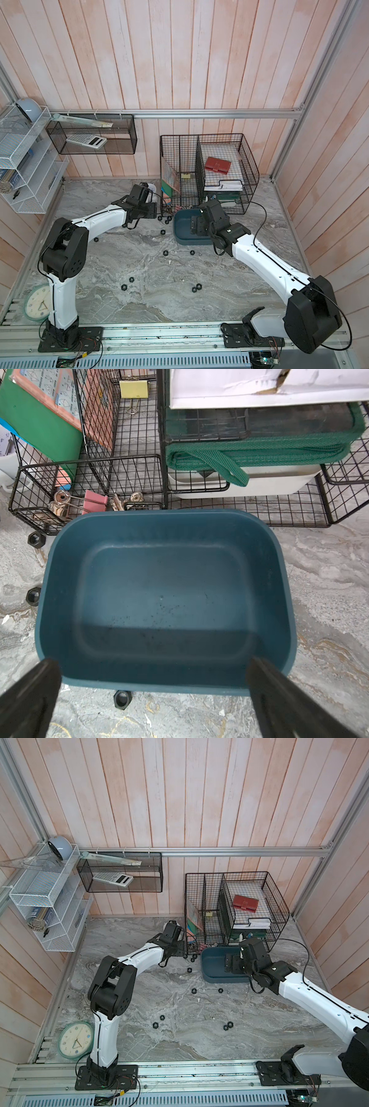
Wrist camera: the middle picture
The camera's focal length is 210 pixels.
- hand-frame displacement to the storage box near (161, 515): 0.4 cm right; 1.5 cm up; 16.9 cm forward.
